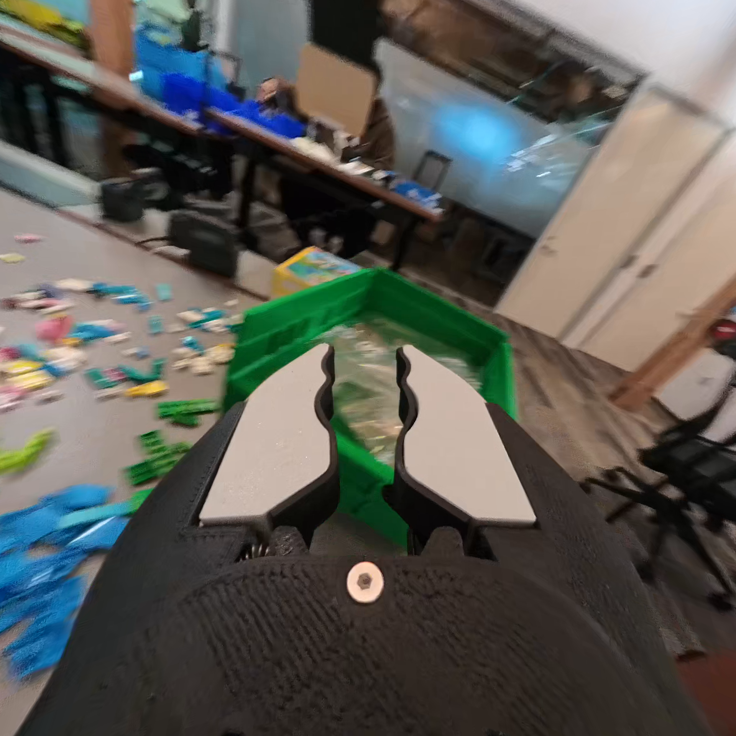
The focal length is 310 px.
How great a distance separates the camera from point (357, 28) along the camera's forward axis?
45.68 inches

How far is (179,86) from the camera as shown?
1.496 meters

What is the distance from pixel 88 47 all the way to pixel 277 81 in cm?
260.0

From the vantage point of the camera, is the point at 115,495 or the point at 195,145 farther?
the point at 195,145

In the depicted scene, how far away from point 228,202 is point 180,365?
332.0 centimetres

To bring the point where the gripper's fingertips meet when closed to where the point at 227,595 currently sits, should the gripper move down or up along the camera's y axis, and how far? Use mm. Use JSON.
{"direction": "down", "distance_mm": 44}

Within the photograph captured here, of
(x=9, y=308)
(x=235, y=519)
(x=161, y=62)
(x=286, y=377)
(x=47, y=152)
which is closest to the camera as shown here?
(x=235, y=519)

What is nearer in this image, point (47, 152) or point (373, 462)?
point (373, 462)

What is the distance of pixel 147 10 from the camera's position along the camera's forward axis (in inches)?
116.84

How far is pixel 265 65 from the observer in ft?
10.107

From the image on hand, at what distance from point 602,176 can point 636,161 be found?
29.3cm

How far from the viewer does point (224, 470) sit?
0.073 meters

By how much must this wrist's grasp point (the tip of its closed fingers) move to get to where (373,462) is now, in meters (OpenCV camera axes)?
(0.004, 0.076, 0.078)

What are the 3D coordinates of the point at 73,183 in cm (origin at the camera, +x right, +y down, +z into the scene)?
(-55.6, -34.8, 58.3)

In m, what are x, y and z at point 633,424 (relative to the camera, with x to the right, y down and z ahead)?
(2.336, 0.494, 2.714)

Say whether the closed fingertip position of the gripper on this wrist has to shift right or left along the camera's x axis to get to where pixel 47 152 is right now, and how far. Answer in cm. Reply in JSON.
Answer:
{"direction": "left", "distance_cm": 205.7}

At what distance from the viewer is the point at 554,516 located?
2.49 inches

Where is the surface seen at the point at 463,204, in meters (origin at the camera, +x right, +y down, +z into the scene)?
(1.074, -1.839, 3.481)

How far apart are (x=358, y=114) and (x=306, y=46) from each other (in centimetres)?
30.3

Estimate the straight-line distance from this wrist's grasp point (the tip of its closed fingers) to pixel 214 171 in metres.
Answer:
2.298

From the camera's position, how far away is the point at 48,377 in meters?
0.261

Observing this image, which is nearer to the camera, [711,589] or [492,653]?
[492,653]

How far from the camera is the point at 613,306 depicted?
147.68 inches

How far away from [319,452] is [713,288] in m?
5.309

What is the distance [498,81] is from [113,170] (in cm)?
350.2

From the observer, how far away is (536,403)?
7.589 feet

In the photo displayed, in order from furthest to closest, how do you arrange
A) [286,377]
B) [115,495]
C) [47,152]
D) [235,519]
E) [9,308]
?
1. [47,152]
2. [9,308]
3. [115,495]
4. [286,377]
5. [235,519]
